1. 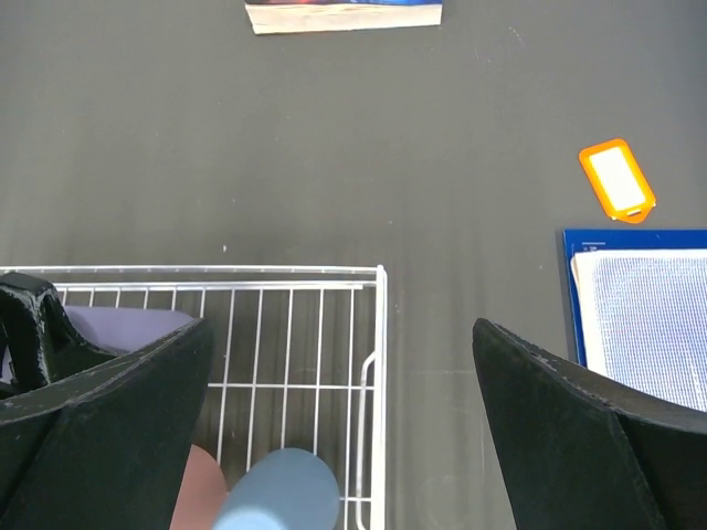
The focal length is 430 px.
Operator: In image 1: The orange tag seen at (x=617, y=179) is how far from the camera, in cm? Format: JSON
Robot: {"result_cm": 42.1}
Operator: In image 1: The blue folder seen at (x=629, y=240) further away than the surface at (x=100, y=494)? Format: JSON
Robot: {"result": true}
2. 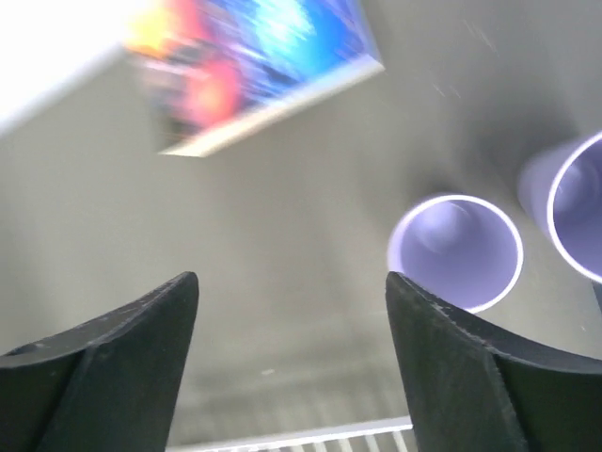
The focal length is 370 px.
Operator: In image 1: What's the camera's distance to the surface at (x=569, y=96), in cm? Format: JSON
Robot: {"result_cm": 44.8}
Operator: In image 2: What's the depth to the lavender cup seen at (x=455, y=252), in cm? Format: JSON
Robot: {"result_cm": 34.0}
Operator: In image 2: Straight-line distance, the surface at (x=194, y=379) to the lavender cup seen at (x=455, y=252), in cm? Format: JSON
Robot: {"result_cm": 35.1}
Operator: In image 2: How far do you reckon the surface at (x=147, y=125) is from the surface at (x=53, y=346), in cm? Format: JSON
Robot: {"result_cm": 41.2}
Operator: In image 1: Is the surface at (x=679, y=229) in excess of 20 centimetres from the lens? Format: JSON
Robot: {"result": true}
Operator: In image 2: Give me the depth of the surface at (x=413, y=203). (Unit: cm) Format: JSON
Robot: {"result_cm": 35.3}
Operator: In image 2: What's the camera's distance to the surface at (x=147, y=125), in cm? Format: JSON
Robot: {"result_cm": 43.8}
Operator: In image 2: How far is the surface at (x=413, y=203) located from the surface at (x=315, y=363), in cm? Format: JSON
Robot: {"result_cm": 20.4}
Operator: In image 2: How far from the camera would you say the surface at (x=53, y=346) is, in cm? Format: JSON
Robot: {"result_cm": 7.6}
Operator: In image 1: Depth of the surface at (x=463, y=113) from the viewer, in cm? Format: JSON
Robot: {"result_cm": 45.2}
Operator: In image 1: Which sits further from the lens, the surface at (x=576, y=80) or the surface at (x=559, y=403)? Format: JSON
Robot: {"result": "surface at (x=576, y=80)"}
